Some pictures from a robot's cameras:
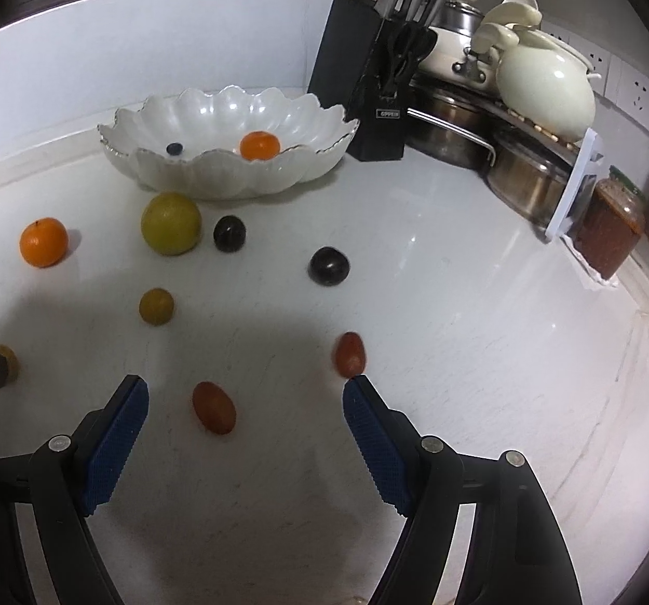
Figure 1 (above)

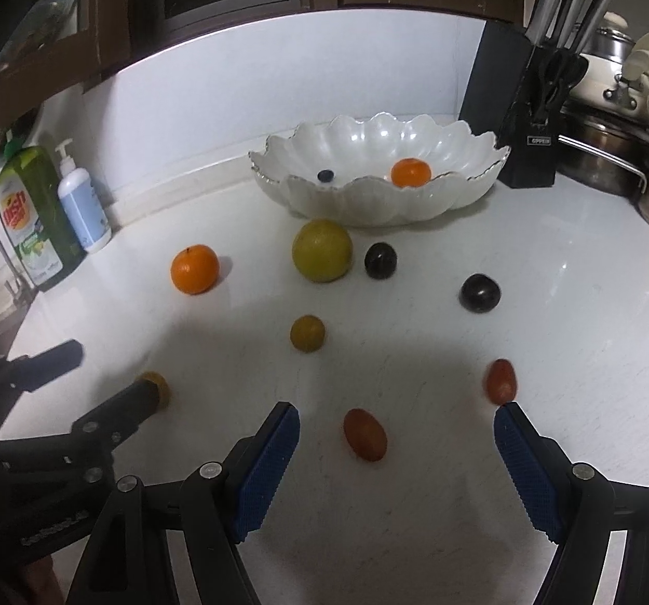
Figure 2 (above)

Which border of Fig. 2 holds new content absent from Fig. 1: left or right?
left
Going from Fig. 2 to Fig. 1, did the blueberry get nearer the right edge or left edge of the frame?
left edge
